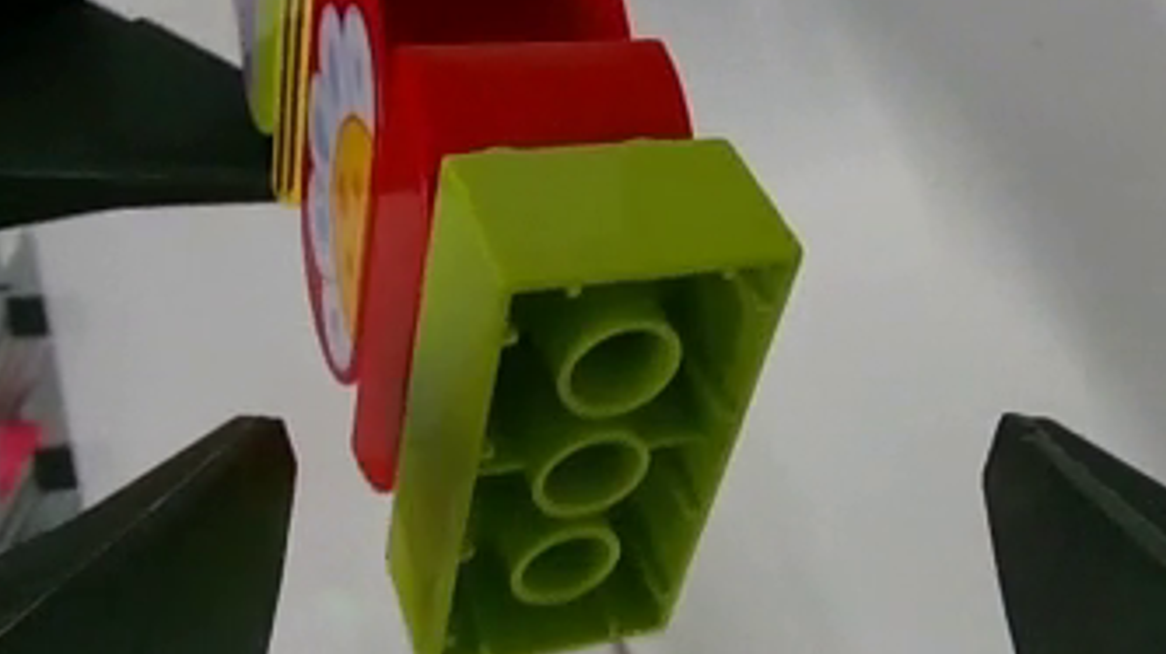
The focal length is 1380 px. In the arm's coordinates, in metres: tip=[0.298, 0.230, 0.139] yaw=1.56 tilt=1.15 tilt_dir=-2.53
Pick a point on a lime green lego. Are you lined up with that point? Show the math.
Lime green lego: pixel (611, 281)
Where the gripper would land if it went straight down: (637, 454)
Offset right in the image ≈ 0.017 m
Offset up in the image ≈ 0.019 m
Image right, in the arm's axes = (cos(yaw), sin(yaw)) = (cos(1.56), sin(1.56)) = (0.011, 1.000)
Image up, in the arm's axes = (-sin(yaw), cos(yaw)) = (-1.000, 0.011)
Move = offset right × image right + offset up × image up = 0.017 × (0.011, 1.000) + 0.019 × (-1.000, 0.011) = (-0.019, 0.017) m
Goal = tip + move = (0.298, 0.230) + (-0.019, 0.017) = (0.279, 0.247) m
Distance to move = √((-0.019)² + 0.017²) = 0.025 m
Lined up (within 0.02 m)? 0.025 ≥ 0.02, so no
